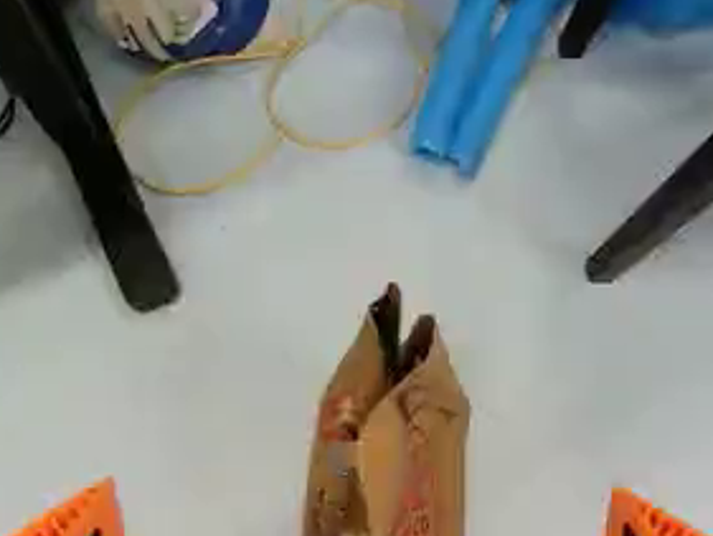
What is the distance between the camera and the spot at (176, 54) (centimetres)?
92.4 cm
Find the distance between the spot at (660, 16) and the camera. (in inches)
38.6 in
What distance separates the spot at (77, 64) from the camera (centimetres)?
92.5 cm
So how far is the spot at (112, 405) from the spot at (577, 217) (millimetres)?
698 mm
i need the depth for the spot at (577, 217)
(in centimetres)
90.5 cm
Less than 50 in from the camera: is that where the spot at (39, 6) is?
yes
